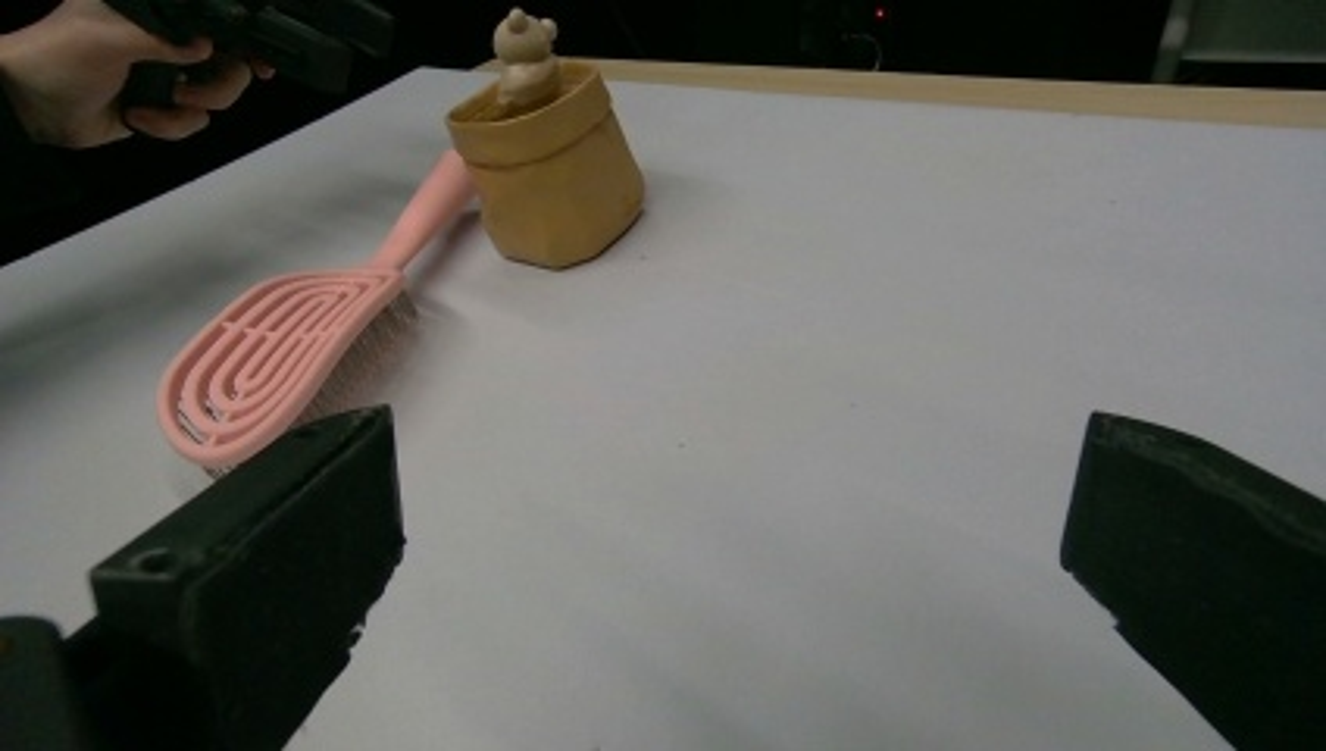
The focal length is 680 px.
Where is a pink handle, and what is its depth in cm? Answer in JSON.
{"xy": [445, 192], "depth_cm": 36.7}
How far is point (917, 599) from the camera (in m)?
0.180
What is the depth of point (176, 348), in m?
0.360
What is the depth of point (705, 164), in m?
0.396
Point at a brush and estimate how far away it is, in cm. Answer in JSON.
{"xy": [273, 367], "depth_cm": 26.3}
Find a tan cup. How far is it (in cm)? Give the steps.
Location: (558, 183)
Edges: (480, 195), (623, 141)
Span in the image = √((623 - 480)² + (195 - 141)²) = 153 px
Actual span ≈ 7.3 cm
Distance from the camera = focal length × actual span / span in the image = 680 × 7.3 / 153 = 32.4 cm
